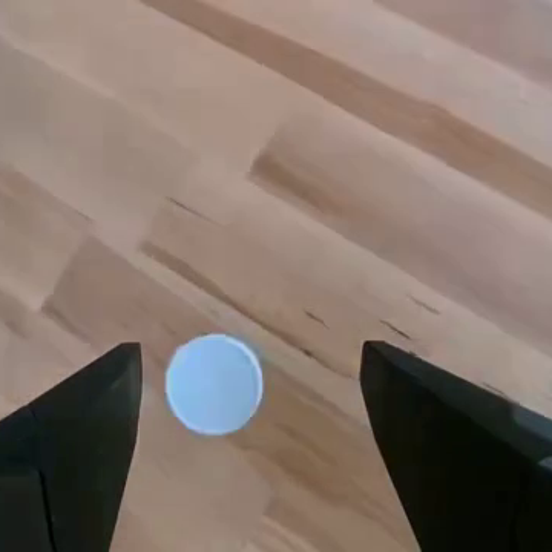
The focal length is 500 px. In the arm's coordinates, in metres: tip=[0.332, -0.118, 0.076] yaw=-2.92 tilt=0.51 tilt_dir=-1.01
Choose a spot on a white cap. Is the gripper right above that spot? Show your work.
White cap: pixel (212, 370)
Going straight down, the gripper lands at: (278, 350)
Gap right in the picture ~ -0.014 m
Gap up in the picture ~ -0.004 m
Picture right, in the arm's axes = (cos(yaw), sin(yaw)) = (cos(-2.92), sin(-2.92)) = (-0.976, -0.220)
Picture up, in the arm's axes = (-sin(yaw), cos(yaw)) = (0.220, -0.976)
Move = gap right * picture right + gap up * picture up = -0.014 * (-0.976, -0.220) + (-0.004) * (0.220, -0.976) = (0.013, 0.007) m
Goal = tip + move = (0.332, -0.118) + (0.013, 0.007) = (0.345, -0.111) m
Length of the move = sqrt(0.013**2 + 0.007**2) = 0.015 m
Lined up (within 0.02 m)? 0.015 < 0.02, so yes
